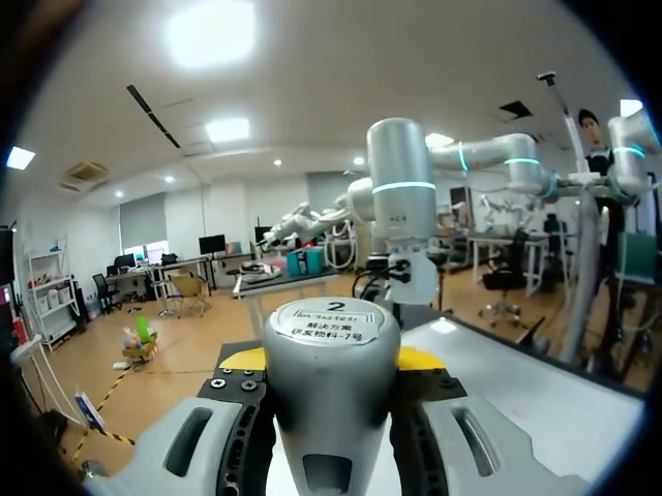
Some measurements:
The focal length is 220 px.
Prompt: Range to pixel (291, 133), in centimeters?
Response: 301.5 cm

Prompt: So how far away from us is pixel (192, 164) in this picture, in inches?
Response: 123.3 in

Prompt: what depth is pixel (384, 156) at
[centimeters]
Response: 28.5 cm

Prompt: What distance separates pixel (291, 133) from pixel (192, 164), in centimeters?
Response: 193.9 cm

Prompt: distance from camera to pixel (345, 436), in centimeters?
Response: 6.2 cm

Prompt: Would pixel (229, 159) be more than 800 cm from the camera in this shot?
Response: no

